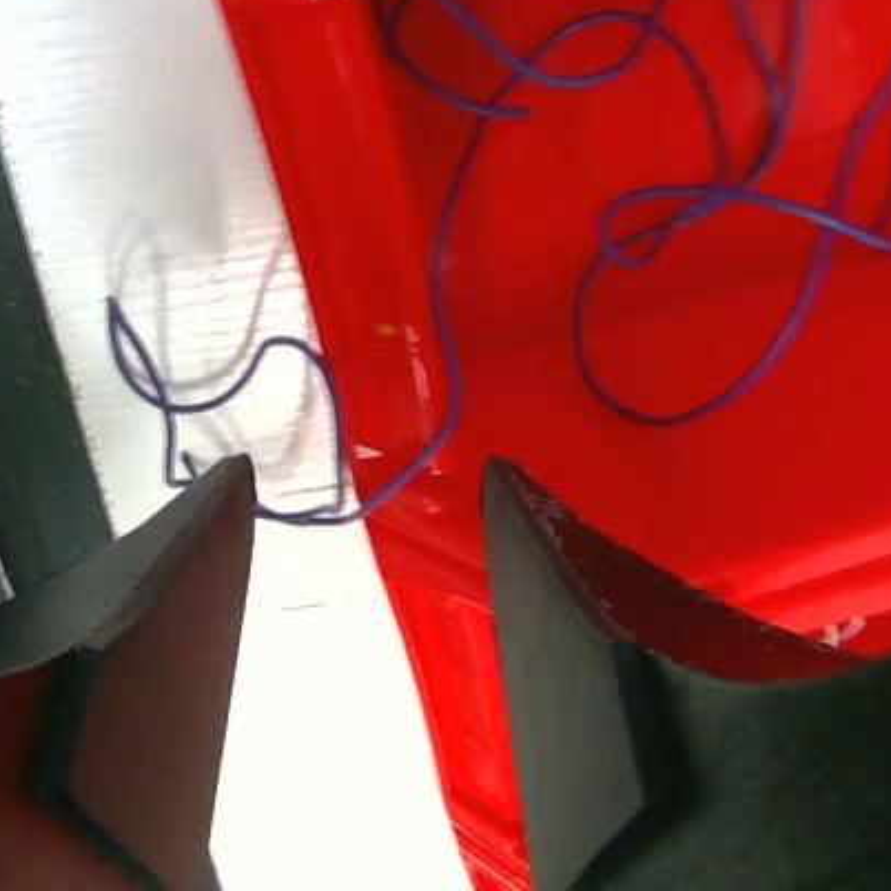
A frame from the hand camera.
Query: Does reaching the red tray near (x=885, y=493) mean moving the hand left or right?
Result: Right.
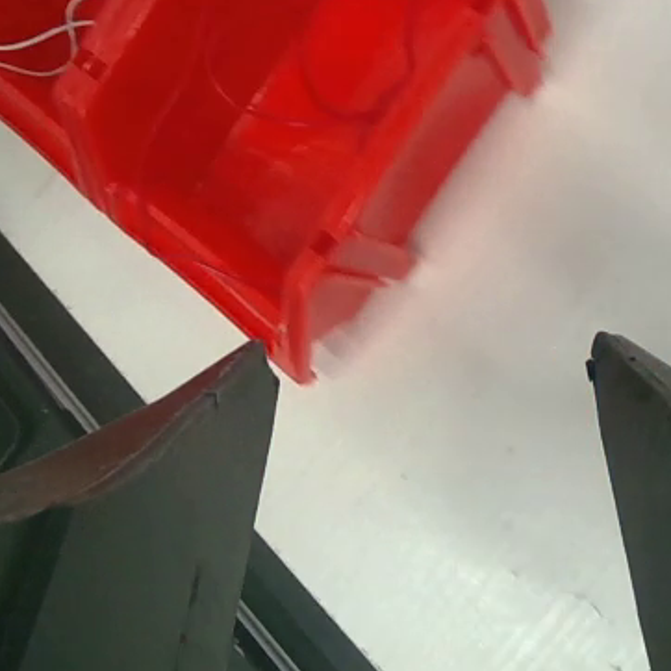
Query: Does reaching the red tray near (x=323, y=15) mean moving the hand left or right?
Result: Left.
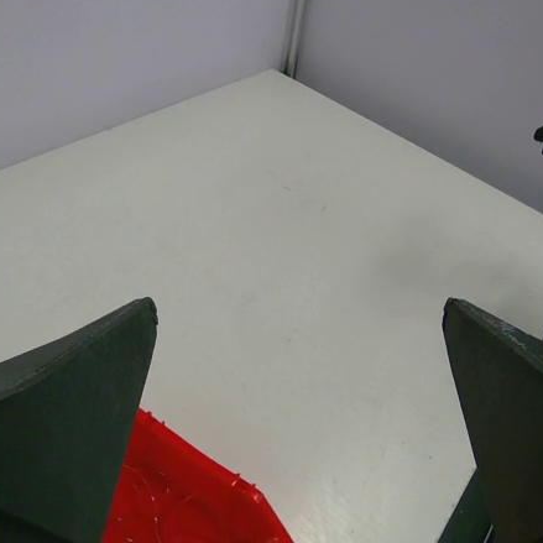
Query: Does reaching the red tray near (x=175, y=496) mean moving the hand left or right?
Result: Left.
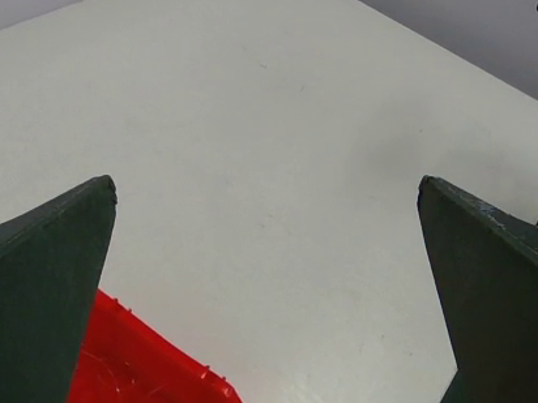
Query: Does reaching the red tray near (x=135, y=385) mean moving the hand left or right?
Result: Left.
